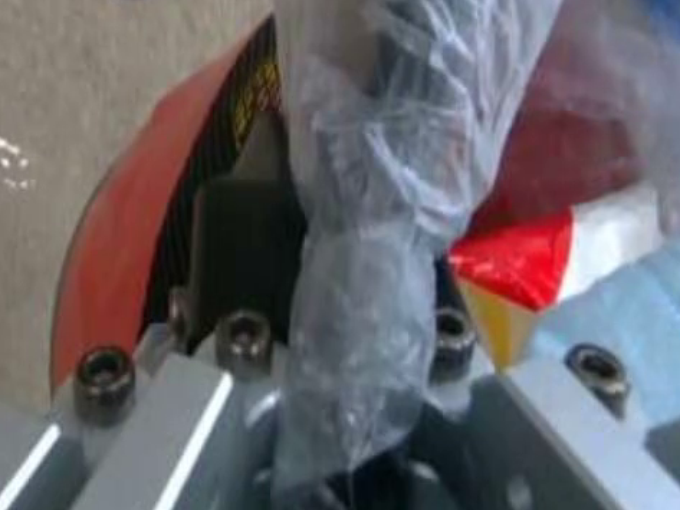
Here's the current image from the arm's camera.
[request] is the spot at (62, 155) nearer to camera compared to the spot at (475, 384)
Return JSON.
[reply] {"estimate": false}
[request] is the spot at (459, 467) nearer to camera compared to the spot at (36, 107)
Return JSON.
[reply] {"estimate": true}
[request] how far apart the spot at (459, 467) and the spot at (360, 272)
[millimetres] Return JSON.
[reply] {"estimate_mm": 23}
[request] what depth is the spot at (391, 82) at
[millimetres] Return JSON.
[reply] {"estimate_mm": 89}
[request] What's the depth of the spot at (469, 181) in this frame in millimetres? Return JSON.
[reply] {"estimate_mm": 96}
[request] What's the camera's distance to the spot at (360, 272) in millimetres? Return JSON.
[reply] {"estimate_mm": 90}
